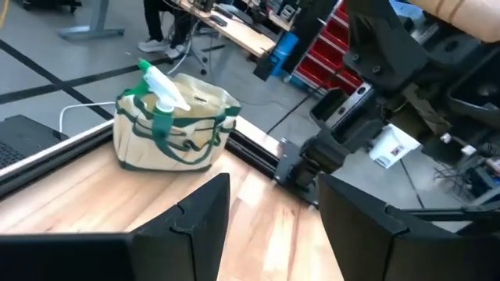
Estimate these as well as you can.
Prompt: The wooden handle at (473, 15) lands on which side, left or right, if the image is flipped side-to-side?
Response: left

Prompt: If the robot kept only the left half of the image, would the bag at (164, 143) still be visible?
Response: yes

